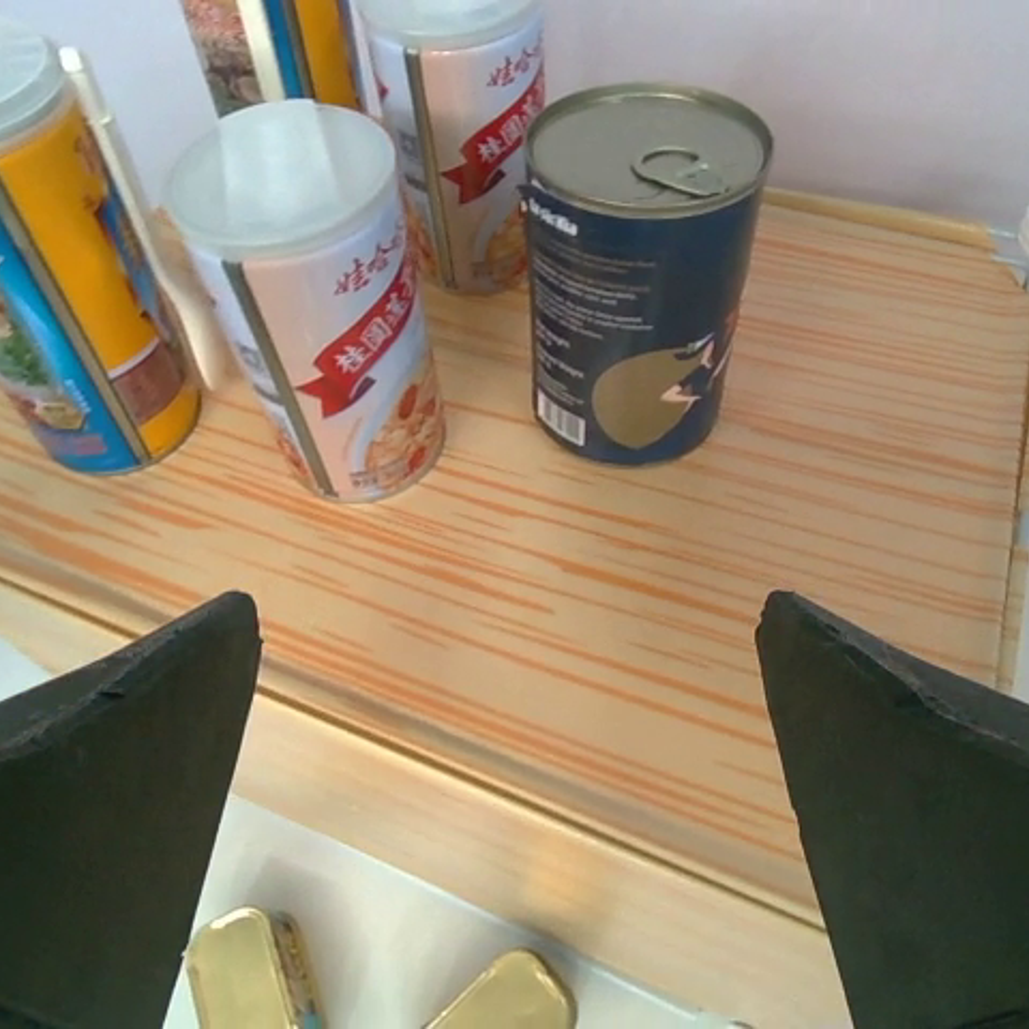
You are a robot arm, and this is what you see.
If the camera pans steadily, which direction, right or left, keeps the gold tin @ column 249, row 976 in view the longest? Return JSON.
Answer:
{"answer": "left"}
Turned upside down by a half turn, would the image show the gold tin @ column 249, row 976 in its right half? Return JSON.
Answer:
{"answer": "yes"}
